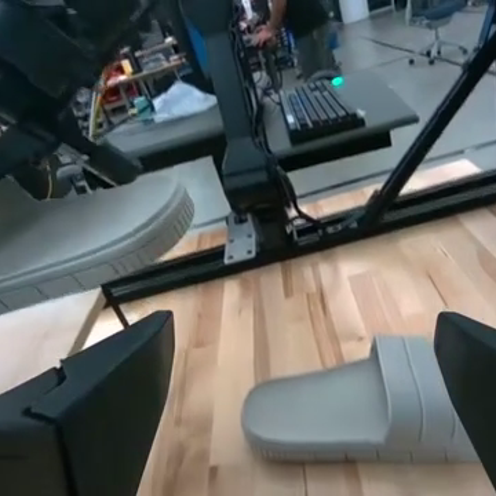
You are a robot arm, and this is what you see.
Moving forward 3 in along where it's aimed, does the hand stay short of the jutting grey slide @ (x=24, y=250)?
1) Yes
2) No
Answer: 1) Yes
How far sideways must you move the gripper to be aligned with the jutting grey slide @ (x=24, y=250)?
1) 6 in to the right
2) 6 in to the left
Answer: 2) 6 in to the left
